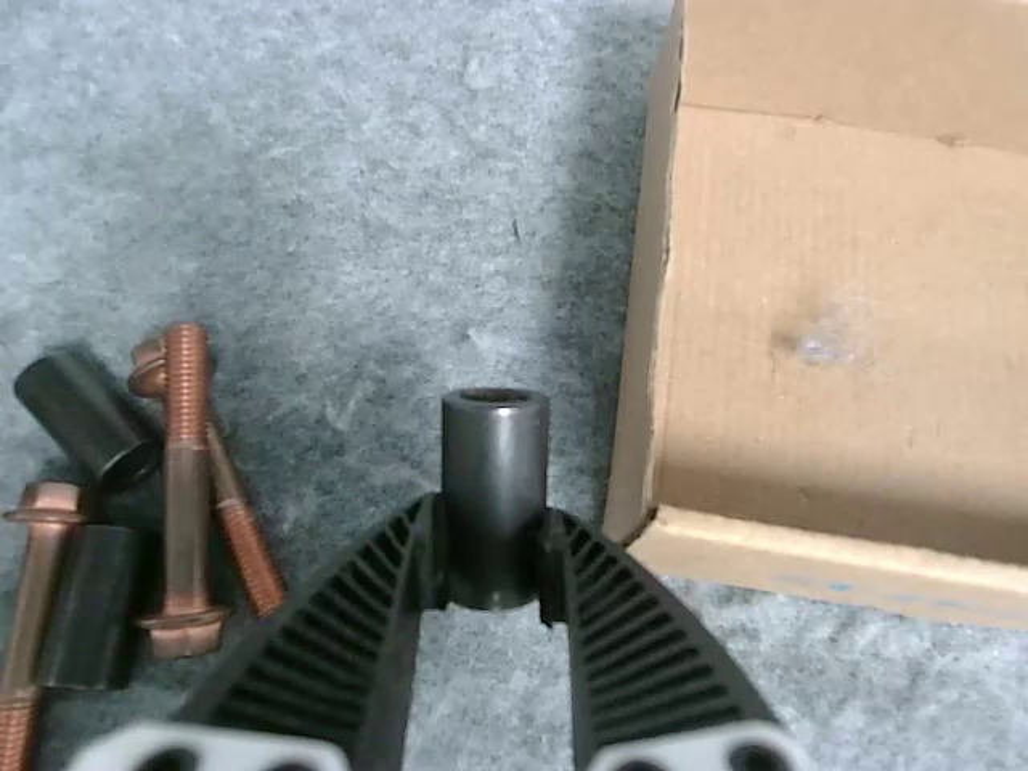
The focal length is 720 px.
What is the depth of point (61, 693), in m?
0.16
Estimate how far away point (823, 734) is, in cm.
16.3
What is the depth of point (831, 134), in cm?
22.4
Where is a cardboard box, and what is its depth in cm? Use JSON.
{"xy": [837, 322], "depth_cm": 20.1}
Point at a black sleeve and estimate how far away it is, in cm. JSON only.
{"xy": [493, 492], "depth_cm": 12.2}
